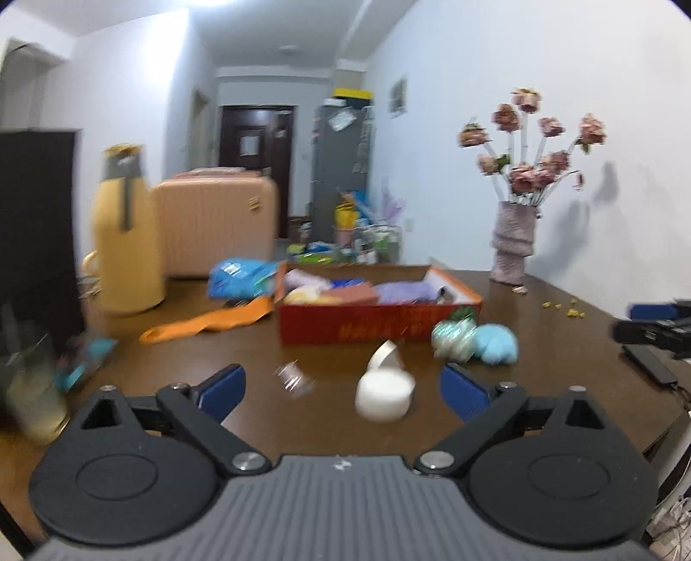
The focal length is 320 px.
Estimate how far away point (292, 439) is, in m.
0.288
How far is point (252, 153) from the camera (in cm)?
445.0
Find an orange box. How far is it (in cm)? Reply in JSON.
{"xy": [303, 322], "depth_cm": 45.2}
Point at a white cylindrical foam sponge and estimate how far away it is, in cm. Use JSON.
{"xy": [385, 390], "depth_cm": 32.6}
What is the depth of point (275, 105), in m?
4.258
